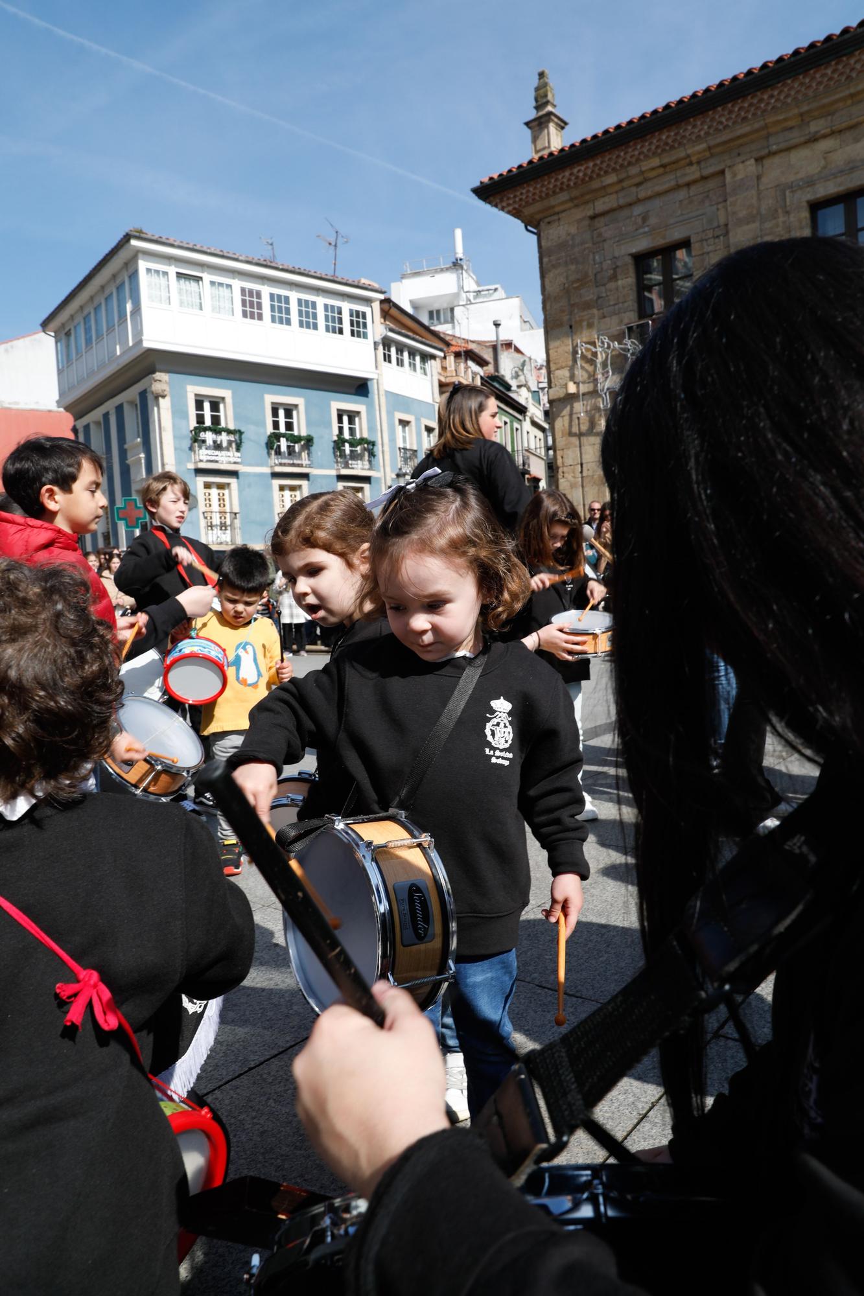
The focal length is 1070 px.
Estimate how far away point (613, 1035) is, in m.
0.814
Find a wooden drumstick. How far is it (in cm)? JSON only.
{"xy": [560, 968], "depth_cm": 169.9}
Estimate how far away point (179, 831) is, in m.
1.204
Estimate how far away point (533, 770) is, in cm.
166.9
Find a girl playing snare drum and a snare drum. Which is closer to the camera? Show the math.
Girl playing snare drum: at (480, 753), depth ≈ 159.8 cm
Snare drum: at (379, 908), depth ≈ 132.1 cm
Compare the depths: 132.1 < 159.8
Answer: snare drum
